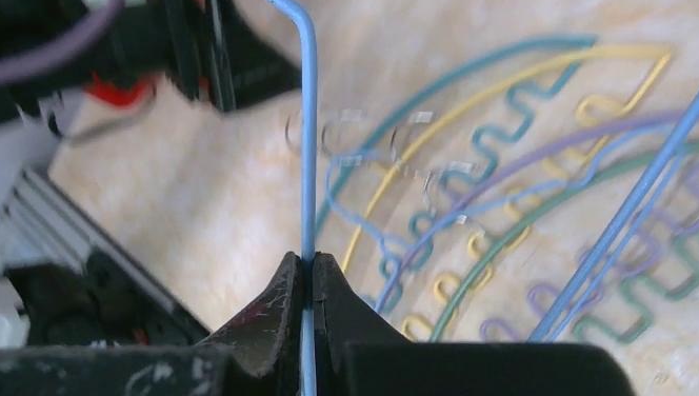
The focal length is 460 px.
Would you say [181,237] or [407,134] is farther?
[181,237]

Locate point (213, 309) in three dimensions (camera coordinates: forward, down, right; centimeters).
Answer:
(49.3, 12.2, -15.0)

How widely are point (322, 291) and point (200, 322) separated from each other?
1.442 ft

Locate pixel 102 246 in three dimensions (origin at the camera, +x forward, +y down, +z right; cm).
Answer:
(56.8, 6.3, -31.9)

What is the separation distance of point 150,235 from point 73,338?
0.156m

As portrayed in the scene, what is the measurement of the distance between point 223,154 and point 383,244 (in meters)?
0.219

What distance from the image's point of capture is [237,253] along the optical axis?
49.2 cm

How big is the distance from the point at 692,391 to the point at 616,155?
0.178 m

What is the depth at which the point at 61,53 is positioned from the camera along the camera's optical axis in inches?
10.40

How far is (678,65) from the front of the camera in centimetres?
36.4

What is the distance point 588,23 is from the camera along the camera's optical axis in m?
0.392

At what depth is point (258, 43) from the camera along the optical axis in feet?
1.056

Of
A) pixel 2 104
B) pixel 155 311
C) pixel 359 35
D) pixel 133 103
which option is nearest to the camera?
pixel 2 104

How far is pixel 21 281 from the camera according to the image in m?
0.409

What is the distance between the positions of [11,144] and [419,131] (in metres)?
0.597

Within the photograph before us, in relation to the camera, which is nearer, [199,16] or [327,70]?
[199,16]

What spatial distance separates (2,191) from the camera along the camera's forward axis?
0.649 metres

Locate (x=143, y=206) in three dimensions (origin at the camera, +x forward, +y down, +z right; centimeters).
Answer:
(55.4, 1.1, -25.7)

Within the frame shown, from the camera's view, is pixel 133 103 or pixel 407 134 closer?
pixel 407 134

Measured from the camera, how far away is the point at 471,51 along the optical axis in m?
0.427

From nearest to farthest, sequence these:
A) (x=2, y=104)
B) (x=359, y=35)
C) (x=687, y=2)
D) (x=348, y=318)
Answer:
1. (x=348, y=318)
2. (x=2, y=104)
3. (x=687, y=2)
4. (x=359, y=35)

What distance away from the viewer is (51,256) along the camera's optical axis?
60.2 cm

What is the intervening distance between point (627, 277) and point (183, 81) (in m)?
0.363
